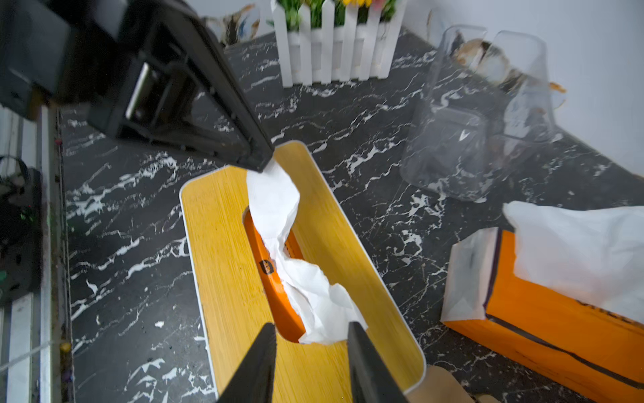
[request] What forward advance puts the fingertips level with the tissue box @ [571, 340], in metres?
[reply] Around 0.042 m forward.
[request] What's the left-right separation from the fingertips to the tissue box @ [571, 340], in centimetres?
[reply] 18.4 cm right, approximately.
